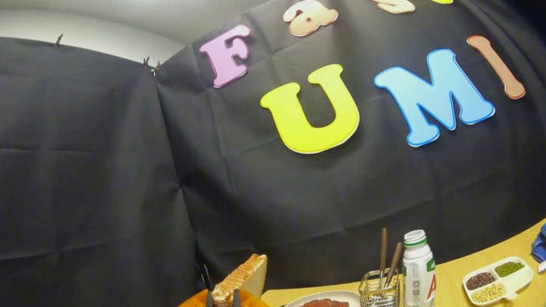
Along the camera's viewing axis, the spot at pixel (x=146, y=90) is 960 mm out.
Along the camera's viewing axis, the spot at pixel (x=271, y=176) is 784 mm out.
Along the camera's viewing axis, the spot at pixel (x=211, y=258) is 815 mm out.
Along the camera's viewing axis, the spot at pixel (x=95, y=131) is 674 mm out.
